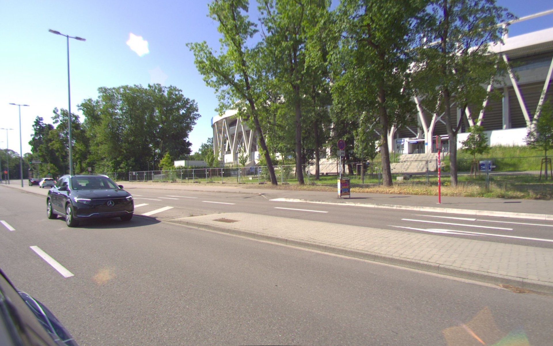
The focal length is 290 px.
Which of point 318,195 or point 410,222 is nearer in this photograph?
point 410,222

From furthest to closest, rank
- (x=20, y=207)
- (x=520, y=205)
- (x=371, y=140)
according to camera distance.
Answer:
(x=371, y=140)
(x=20, y=207)
(x=520, y=205)

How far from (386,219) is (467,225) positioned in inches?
91.8

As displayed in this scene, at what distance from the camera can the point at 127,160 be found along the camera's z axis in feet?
229

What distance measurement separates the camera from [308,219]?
10235 mm

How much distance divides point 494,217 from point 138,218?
12936mm

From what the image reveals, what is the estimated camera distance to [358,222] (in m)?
9.49

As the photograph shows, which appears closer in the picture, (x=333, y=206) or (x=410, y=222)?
(x=410, y=222)

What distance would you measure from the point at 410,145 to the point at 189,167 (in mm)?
48476

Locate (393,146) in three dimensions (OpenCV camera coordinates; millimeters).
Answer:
(27628, -5590, 65247)

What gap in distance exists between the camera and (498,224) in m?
8.94

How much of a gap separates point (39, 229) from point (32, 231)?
36cm

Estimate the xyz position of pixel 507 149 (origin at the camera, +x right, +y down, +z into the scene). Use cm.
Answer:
(3846, -362, 4706)

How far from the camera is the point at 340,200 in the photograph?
51.7 feet

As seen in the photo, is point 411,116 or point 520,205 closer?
point 520,205

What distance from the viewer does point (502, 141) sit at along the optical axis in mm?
51954

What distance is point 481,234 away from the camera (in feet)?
24.1

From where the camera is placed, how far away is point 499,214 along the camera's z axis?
34.8 feet

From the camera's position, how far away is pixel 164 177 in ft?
197

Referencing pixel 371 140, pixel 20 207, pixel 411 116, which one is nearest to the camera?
pixel 20 207

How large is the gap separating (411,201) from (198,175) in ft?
167

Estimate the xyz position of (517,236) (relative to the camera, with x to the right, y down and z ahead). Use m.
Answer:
(6.15, 1.55, 7.20)

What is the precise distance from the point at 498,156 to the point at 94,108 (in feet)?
289
